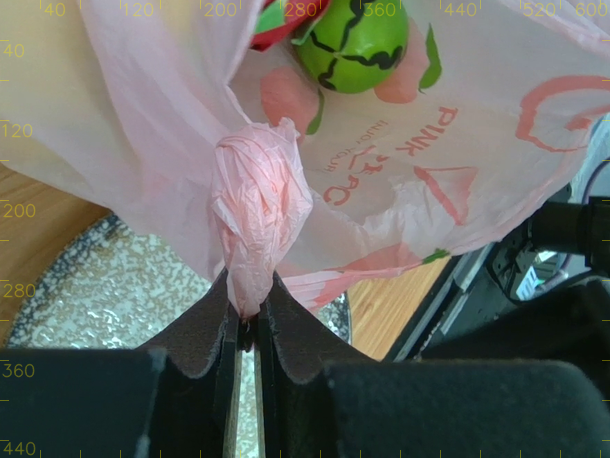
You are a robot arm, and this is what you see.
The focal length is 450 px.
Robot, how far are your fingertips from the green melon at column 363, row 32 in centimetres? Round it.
22
